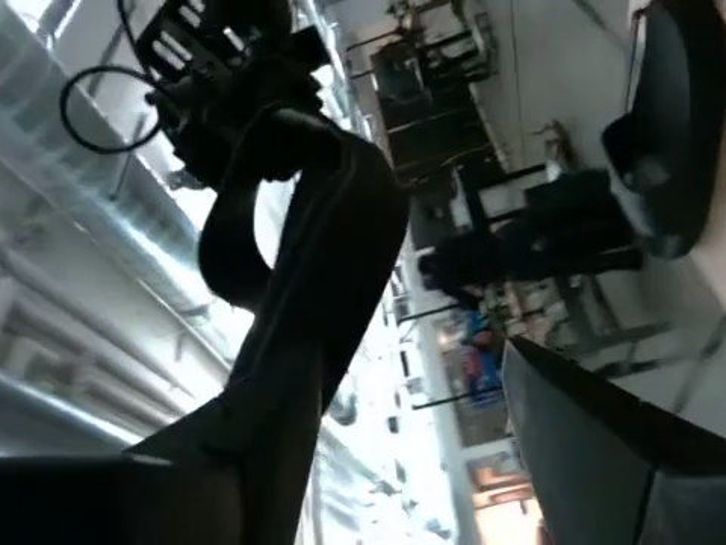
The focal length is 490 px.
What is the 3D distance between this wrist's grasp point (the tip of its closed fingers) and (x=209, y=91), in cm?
28.3

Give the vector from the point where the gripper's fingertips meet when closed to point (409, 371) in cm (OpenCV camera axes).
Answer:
(43.8, 94.4, 464.0)

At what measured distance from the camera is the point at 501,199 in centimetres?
452.0

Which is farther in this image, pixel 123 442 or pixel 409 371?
pixel 409 371

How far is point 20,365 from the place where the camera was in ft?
7.04

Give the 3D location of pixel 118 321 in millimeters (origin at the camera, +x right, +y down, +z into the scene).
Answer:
(-1338, 270, 2712)

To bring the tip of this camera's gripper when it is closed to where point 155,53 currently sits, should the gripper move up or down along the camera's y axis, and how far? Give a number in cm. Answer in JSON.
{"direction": "up", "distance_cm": 16.6}

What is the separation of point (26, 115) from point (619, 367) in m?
4.03

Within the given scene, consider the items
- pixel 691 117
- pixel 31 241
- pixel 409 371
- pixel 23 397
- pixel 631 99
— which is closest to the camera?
pixel 691 117

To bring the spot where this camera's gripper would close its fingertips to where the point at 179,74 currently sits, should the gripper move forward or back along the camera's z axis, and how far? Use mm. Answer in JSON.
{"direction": "forward", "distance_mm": 228}

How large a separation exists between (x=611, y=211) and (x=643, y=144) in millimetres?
3209

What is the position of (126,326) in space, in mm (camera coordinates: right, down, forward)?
(-1313, 299, 2746)

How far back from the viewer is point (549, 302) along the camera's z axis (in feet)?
11.54

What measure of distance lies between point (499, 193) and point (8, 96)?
3687mm

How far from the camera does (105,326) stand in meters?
2.52

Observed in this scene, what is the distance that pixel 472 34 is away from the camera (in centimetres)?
523.4

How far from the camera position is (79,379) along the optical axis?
235.3cm

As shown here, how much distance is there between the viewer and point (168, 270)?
2.87 m

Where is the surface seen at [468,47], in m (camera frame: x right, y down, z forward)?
(1.132, -2.414, 5.226)

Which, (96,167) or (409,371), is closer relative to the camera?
(96,167)

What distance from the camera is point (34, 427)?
173.5 centimetres

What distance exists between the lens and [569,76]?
141.94 inches

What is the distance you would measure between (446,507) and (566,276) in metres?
2.42

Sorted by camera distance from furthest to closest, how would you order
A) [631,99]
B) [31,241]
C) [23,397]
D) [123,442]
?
[31,241] > [123,442] > [23,397] > [631,99]

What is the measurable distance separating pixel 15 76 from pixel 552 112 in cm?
384.7

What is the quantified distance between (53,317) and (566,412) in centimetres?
264.6

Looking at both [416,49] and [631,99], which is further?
[416,49]
